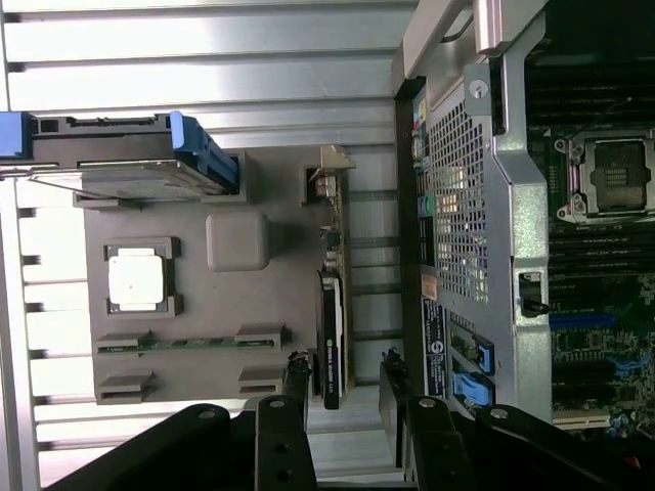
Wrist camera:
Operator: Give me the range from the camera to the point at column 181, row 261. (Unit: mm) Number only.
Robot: 331
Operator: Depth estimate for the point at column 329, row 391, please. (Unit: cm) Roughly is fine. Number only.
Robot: 27
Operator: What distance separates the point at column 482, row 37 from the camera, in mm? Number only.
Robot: 182
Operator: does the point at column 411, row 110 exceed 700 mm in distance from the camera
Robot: no
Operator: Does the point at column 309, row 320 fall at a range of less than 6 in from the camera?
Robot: no
